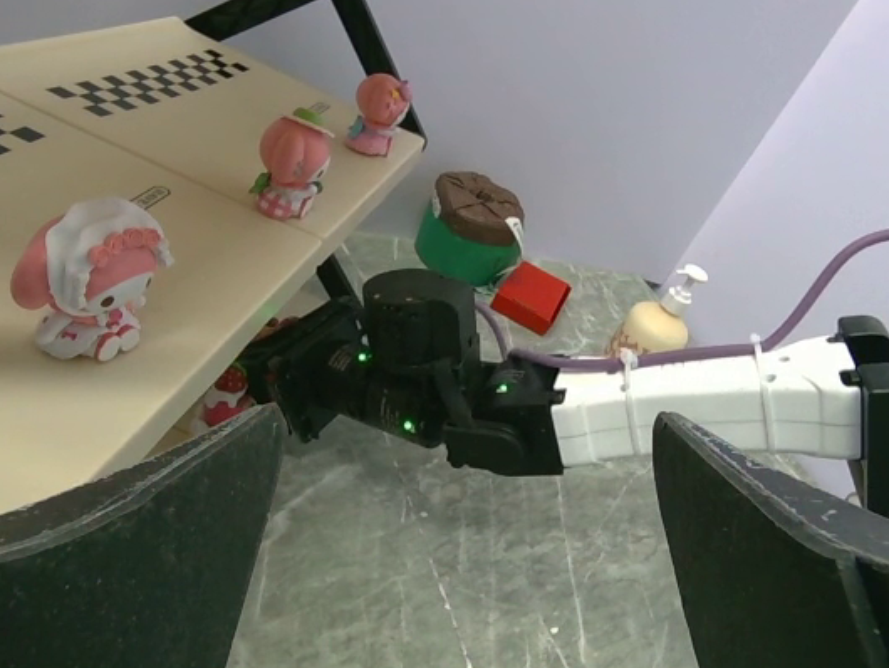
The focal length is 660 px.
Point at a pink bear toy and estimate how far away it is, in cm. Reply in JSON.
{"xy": [88, 266], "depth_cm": 22.7}
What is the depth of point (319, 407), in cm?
50.8
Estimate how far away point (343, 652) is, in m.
0.447
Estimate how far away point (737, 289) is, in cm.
106.5
